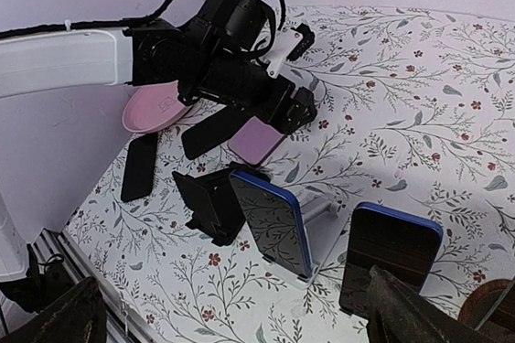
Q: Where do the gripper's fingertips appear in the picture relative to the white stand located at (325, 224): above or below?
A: Below.
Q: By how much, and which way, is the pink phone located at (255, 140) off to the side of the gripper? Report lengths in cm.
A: Right: 4 centimetres.
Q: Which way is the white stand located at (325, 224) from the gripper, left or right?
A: Right.
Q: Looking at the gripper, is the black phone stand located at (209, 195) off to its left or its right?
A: Left.
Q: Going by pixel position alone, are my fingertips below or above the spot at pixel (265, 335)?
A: Above.
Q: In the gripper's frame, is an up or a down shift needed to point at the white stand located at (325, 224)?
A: Down.
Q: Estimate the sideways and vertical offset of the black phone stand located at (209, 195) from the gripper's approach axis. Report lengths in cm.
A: Left: 3 centimetres, down: 12 centimetres.
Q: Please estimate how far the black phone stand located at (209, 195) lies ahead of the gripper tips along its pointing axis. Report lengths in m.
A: 0.22 metres.
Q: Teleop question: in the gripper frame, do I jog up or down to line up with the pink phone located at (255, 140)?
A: Down.
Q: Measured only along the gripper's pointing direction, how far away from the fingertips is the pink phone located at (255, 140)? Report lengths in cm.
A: 38 centimetres.
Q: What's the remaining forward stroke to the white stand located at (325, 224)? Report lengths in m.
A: 0.22 metres.
